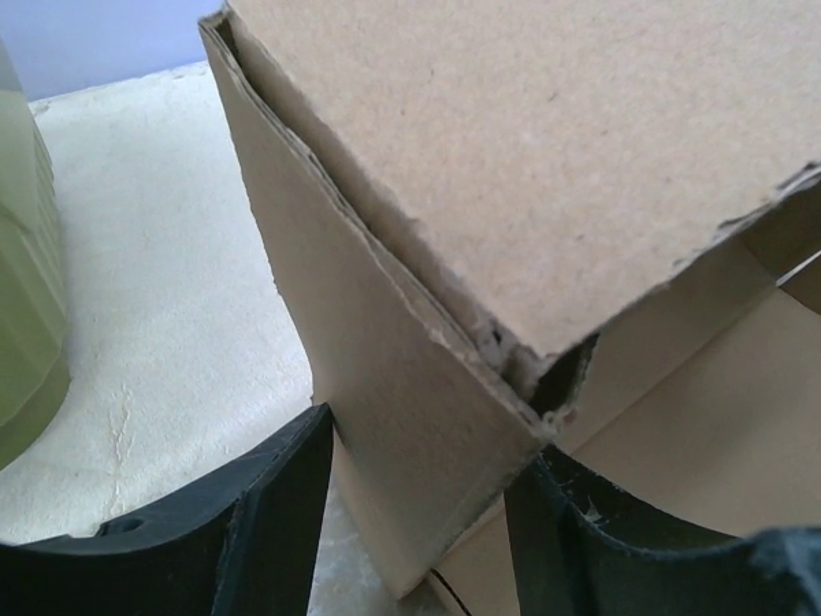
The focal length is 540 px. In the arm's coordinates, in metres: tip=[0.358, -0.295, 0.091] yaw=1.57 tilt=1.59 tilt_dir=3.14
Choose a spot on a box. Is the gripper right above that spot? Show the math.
Box: pixel (576, 225)
Where the gripper would land: (410, 533)
Gap right in the image ≈ 0.016 m
Gap up in the image ≈ -0.031 m, ignoring height (the point only appears above the landing spot because of the viewpoint)
Image right, in the arm's axes = (cos(yaw), sin(yaw)) = (cos(1.57), sin(1.57)) = (0.001, 1.000)
Image up, in the arm's axes = (-sin(yaw), cos(yaw)) = (-1.000, 0.001)
Move = gap right × image right + gap up × image up = 0.016 × (0.001, 1.000) + (-0.031) × (-1.000, 0.001) = (0.031, 0.016) m
Goal = tip + move = (0.358, -0.295) + (0.031, 0.016) = (0.389, -0.279) m
Length of the move = √(0.031² + 0.016²) = 0.035 m
Lined up (within 0.02 m)? 0.035 ≥ 0.02, so no
